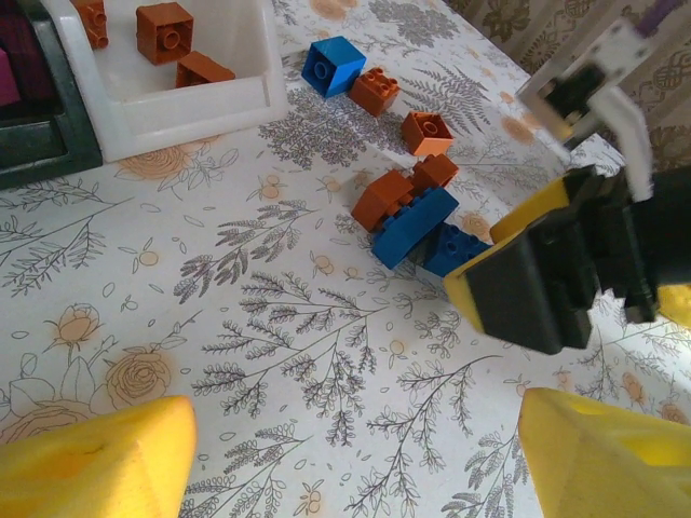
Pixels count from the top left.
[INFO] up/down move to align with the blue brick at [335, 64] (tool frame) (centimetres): up: 6.6
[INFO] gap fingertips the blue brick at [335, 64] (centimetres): 30.5
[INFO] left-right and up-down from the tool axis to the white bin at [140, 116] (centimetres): left: 11.2 / up: 4.4
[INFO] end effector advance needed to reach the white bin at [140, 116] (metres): 0.161
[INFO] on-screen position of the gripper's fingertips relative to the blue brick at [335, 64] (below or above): below
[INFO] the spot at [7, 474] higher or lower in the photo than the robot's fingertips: lower
